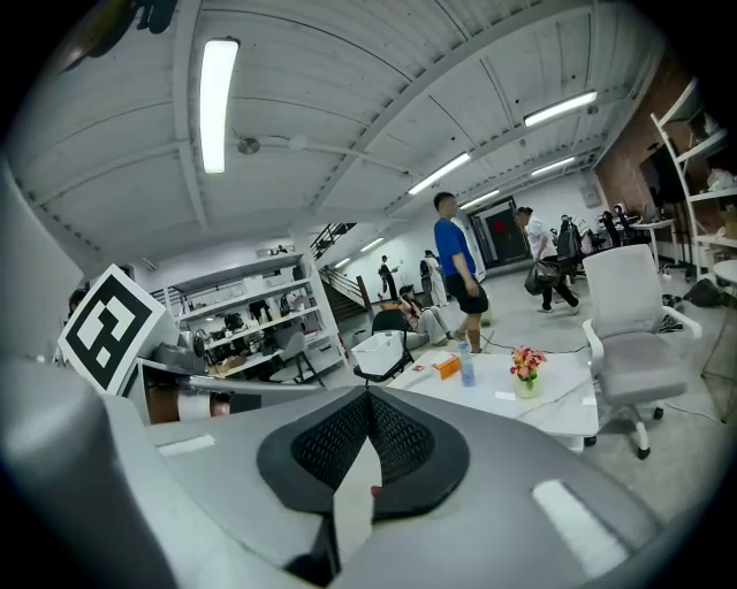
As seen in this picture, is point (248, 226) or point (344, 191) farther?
point (344, 191)

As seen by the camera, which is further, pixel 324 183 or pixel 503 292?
pixel 503 292

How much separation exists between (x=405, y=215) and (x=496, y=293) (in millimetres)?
3337

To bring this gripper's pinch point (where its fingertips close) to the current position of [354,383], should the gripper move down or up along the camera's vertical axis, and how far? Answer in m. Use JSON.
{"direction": "down", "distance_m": 0.972}

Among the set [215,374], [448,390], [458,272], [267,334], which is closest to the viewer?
[448,390]

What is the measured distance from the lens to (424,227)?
15.631 ft

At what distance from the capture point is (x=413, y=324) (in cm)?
254.2

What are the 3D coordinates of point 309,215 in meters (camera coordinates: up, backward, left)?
(1.595, -3.039, 1.138)

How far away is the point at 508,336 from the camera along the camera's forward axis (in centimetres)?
169.1

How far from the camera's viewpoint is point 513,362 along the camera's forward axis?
72.4 cm

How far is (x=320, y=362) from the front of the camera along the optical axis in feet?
7.616

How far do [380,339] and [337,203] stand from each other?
303.9 centimetres

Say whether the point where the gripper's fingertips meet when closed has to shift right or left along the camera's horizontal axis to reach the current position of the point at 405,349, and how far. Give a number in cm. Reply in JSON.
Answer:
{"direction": "right", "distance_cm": 29.6}

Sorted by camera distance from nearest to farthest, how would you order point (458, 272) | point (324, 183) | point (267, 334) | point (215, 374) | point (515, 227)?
1. point (458, 272)
2. point (215, 374)
3. point (267, 334)
4. point (324, 183)
5. point (515, 227)

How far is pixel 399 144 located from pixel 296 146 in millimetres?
1543

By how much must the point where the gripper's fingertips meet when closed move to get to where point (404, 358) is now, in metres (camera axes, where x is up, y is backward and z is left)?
(-0.407, -1.188, -0.285)

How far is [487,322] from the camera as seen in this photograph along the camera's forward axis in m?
2.193

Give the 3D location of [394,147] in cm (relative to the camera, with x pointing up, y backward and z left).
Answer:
(222.2, -206.2, -37.4)

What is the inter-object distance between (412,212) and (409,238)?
0.817 meters

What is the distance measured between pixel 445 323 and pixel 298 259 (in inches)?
95.98

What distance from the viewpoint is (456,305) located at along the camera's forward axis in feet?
12.472

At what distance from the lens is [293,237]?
112.39 inches

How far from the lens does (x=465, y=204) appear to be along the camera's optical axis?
14.271 ft

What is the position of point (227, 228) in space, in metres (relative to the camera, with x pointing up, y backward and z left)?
(1.149, -2.247, 2.290)

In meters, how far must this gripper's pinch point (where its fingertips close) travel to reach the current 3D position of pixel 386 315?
1.470

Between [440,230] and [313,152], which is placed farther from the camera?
[313,152]

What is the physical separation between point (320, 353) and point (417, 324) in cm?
143.1
